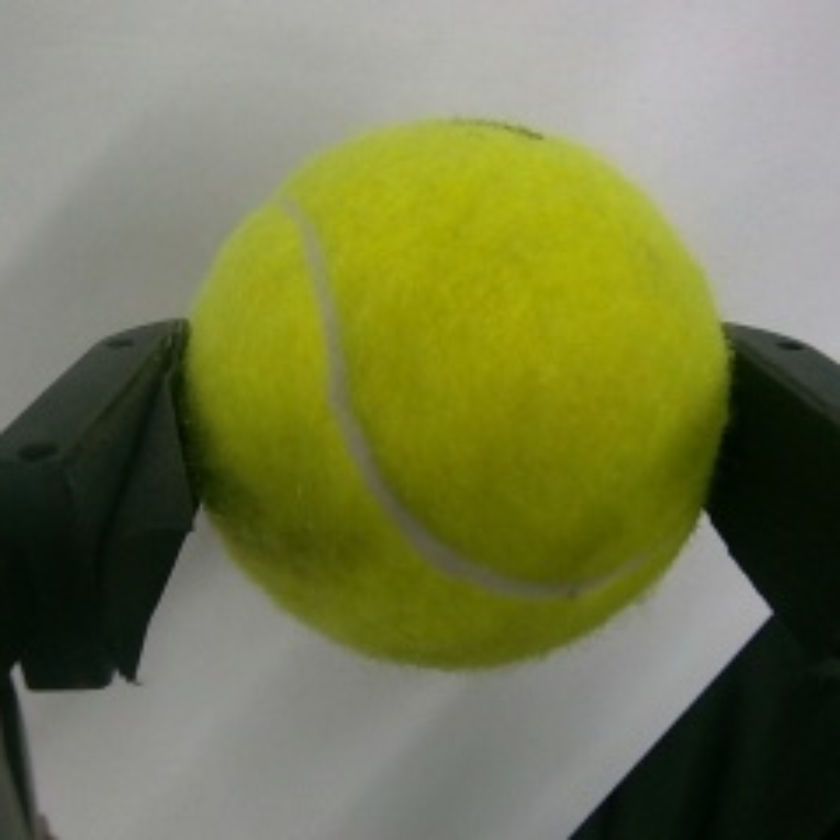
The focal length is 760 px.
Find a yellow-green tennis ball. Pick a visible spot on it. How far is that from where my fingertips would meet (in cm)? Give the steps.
Where the fingertips would meet: at (447, 387), depth ≈ 10.8 cm
Yellow-green tennis ball: at (456, 348), depth ≈ 6.5 cm
Forward = object depth - fingertip depth = 6.5 - 10.8 = -4.3 cm
Right of the fingertips ≈ -0.1 cm
Down from the fingertips ≈ -0.2 cm
Straight-line distance = √(forward² + right² + down²) = √((-4.3)² + (-0.1)² + (-0.2)²) = 4.3 cm
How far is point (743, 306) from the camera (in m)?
0.17
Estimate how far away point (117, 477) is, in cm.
7.6
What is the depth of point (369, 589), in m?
0.07
